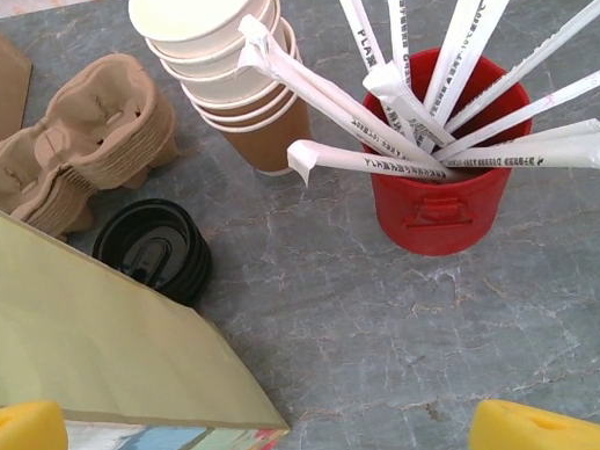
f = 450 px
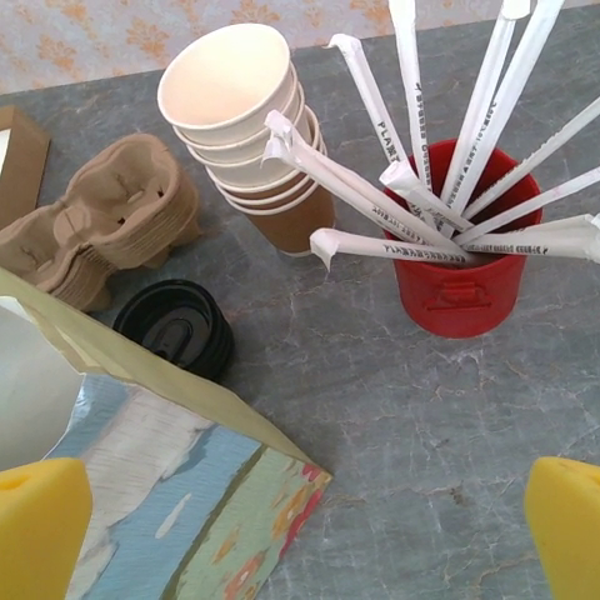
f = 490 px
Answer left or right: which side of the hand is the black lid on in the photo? Left
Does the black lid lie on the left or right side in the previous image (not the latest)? Left
